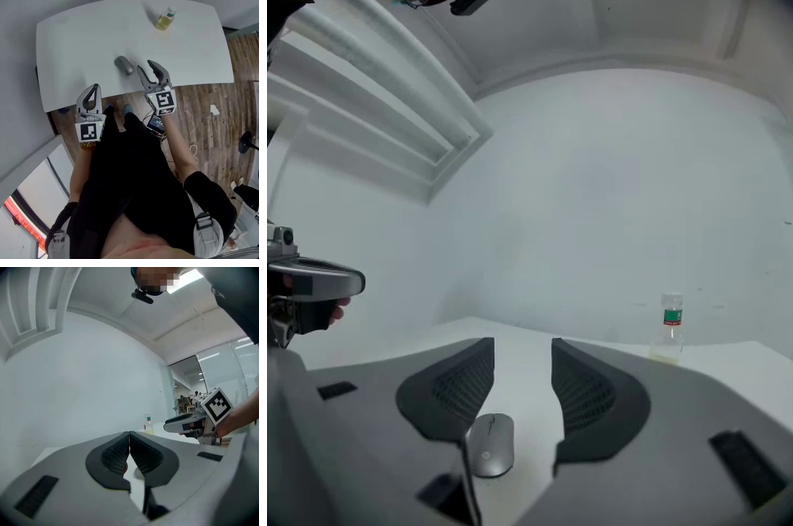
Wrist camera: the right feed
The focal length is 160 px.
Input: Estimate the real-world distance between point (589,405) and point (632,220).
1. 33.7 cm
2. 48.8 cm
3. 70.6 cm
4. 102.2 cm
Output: 3
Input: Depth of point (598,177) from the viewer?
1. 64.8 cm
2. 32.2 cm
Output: 1
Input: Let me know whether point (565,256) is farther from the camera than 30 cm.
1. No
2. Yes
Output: 2
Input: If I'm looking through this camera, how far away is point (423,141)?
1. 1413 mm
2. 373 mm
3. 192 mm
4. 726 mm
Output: 4
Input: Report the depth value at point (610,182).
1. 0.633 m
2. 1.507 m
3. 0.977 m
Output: 1
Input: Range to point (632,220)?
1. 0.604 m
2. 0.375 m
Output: 1
